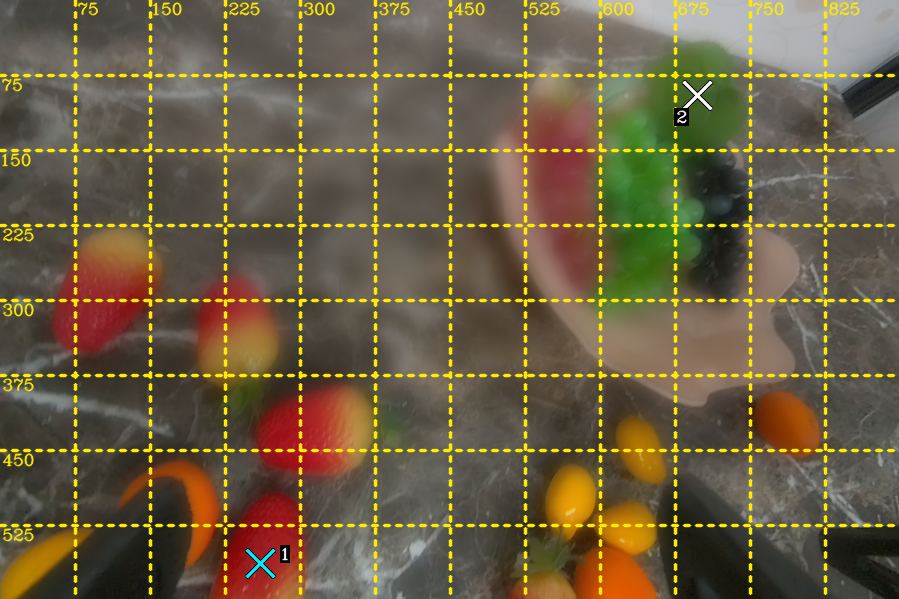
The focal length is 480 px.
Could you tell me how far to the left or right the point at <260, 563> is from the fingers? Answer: left by 6.9 cm
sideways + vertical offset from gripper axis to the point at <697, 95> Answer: right by 20.7 cm, up by 1.2 cm
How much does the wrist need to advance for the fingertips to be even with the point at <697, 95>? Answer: 29.5 cm
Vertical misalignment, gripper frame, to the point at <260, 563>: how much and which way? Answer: down by 13.0 cm
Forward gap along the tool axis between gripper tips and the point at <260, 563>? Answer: 6.8 cm
